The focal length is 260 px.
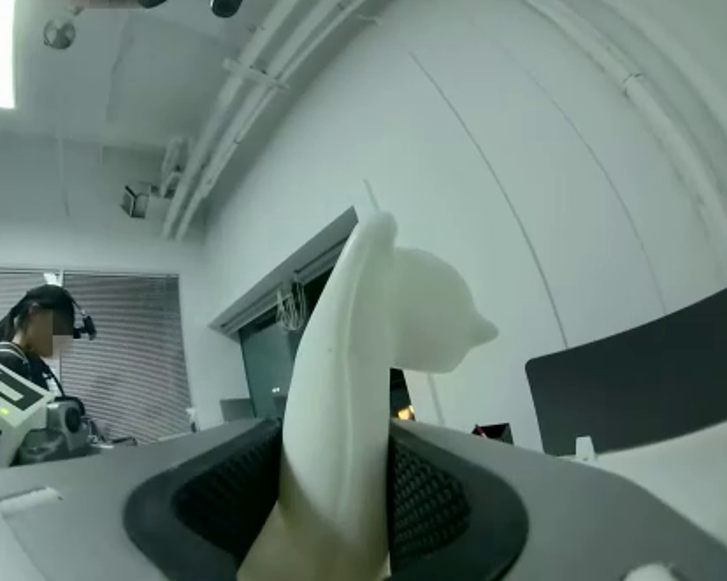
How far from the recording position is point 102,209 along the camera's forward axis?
161.5 centimetres

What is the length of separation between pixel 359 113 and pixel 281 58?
60.3 centimetres

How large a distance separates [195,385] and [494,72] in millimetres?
2781

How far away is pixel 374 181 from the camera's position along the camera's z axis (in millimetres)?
1079

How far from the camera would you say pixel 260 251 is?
63.69 inches

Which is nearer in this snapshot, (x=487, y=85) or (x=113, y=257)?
(x=487, y=85)

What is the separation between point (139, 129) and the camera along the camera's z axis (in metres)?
1.463

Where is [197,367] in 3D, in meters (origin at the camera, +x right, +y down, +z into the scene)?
(-1.444, 0.701, 2.016)

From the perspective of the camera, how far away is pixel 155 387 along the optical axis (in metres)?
1.710

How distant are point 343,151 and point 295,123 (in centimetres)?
54.5

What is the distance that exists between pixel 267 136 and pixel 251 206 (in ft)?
1.736

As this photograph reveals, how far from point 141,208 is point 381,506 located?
2.727 m

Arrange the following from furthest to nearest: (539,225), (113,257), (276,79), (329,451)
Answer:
(113,257), (276,79), (539,225), (329,451)

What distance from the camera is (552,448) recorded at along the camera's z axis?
48.3 centimetres

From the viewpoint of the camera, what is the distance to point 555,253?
2.258 ft

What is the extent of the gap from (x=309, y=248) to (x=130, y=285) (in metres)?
1.726

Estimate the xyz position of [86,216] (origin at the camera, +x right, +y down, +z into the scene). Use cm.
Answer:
(-234.6, -63.0, 150.3)

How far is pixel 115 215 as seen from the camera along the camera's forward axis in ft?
5.578

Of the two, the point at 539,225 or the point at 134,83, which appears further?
the point at 134,83

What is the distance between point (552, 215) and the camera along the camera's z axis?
69.0cm

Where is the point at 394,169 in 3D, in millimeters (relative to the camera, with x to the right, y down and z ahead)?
(133, -489, 1020)

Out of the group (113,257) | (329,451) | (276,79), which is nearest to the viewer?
(329,451)

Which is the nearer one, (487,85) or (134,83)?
(487,85)
